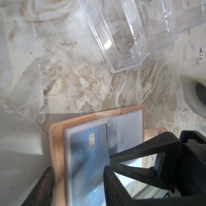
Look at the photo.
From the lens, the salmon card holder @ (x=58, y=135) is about 3.5 inches away.
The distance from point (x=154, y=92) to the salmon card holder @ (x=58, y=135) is 8.1 inches.
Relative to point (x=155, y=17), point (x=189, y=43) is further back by 6.3 inches.
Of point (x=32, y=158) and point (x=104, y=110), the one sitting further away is point (x=104, y=110).
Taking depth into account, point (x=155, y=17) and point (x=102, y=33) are 5.6 inches apart.
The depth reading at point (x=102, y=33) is 5.4 inches.
